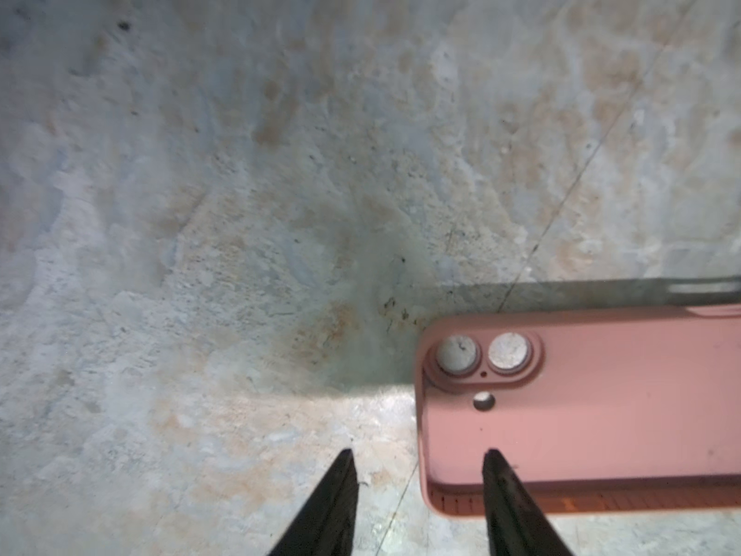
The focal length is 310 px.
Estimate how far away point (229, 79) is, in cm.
8.8
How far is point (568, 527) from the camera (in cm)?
13.0
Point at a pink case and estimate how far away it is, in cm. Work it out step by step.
Location: (666, 408)
Opposite edges: (639, 308), (649, 508)
Size in pixels = √((649 - 639)² + (508 - 308)²) = 200 px
Physical size ≈ 7.4 cm
Depth = focal length · physical size / size in pixels = 310 · 7.4 / 200 = 11.5 cm
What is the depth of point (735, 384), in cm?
11.1
